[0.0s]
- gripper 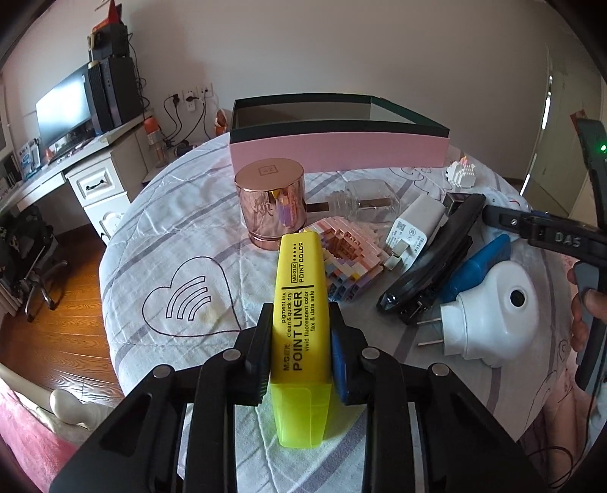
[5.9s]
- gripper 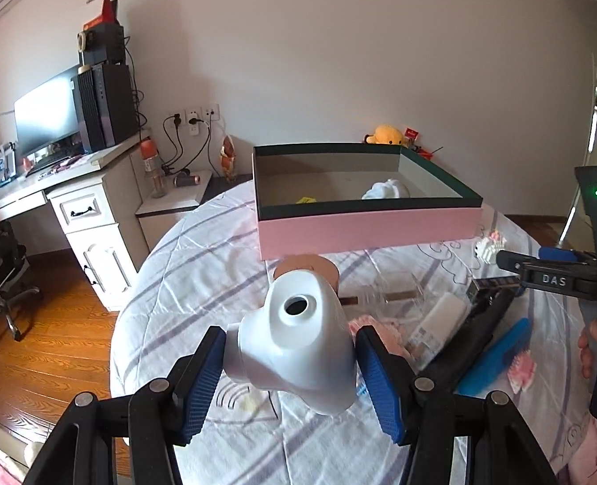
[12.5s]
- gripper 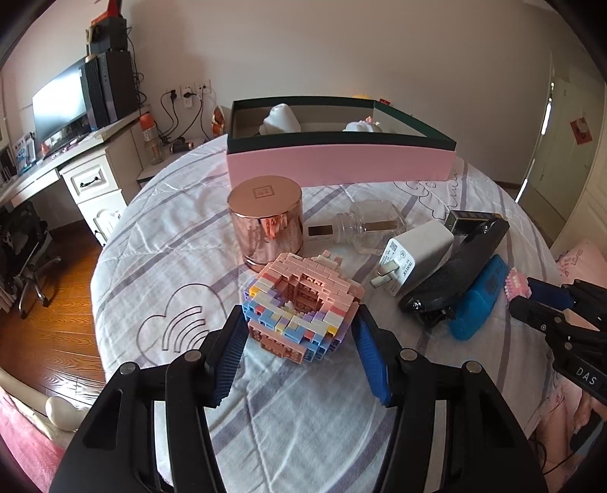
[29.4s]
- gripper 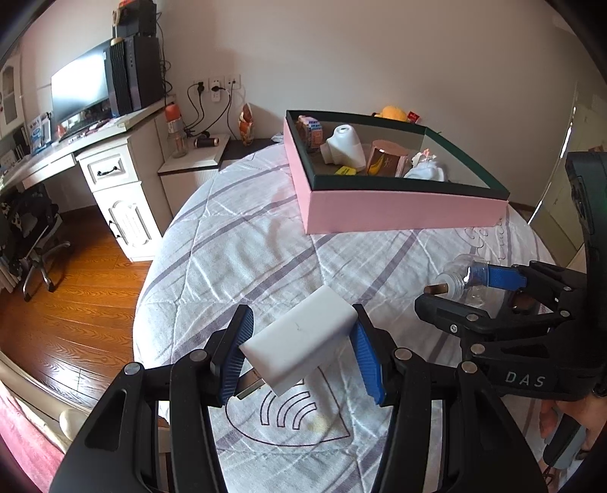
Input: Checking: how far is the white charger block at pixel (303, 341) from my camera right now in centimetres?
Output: The white charger block at pixel (303, 341) sits 8.8 centimeters from the camera.
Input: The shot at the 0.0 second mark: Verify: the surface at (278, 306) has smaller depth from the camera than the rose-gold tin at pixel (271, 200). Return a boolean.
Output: True
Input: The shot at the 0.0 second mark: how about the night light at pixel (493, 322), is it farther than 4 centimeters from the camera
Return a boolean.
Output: True
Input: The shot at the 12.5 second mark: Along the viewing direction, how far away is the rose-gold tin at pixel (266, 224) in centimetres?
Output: Along the camera's viewing axis, the rose-gold tin at pixel (266, 224) is 12.8 centimeters out.
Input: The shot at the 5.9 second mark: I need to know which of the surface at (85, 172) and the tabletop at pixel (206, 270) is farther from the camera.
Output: Between the surface at (85, 172) and the tabletop at pixel (206, 270), the one lying at greater depth is the surface at (85, 172).
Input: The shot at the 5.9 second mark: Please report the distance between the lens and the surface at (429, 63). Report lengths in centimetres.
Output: The depth of the surface at (429, 63) is 116.2 centimeters.
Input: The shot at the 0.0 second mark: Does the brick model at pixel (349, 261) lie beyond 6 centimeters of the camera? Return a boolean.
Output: True
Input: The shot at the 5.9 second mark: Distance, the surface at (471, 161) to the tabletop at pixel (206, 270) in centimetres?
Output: The 3D distance between the surface at (471, 161) and the tabletop at pixel (206, 270) comes to 189.1 centimeters.
